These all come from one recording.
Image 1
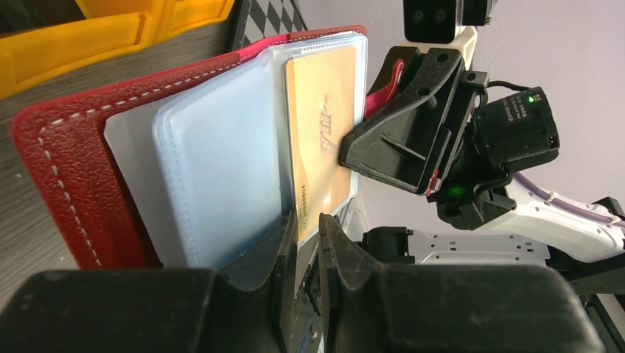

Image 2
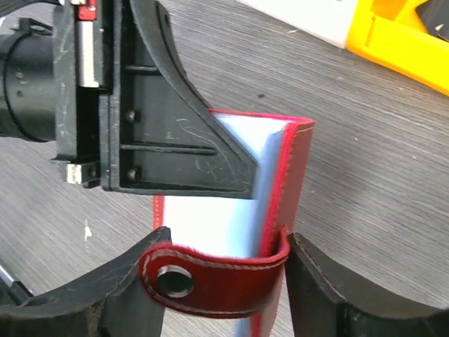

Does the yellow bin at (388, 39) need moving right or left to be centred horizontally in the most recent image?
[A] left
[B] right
A
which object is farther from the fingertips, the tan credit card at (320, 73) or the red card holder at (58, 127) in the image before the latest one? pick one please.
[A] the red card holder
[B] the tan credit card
A
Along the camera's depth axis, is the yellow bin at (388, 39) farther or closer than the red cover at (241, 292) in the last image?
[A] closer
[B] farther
B
